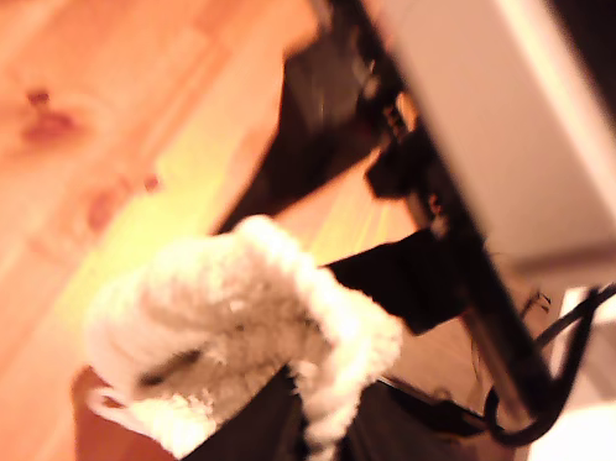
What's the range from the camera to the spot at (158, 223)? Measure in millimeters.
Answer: Looks like 427mm.
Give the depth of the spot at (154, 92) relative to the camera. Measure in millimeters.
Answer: I'd say 469mm.
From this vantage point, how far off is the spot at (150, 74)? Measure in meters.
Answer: About 0.474m.
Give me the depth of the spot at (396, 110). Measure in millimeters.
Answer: Somewhere near 176mm.
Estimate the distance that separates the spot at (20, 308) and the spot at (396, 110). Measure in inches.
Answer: roughly 12.4in
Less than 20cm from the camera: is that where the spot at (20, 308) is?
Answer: no
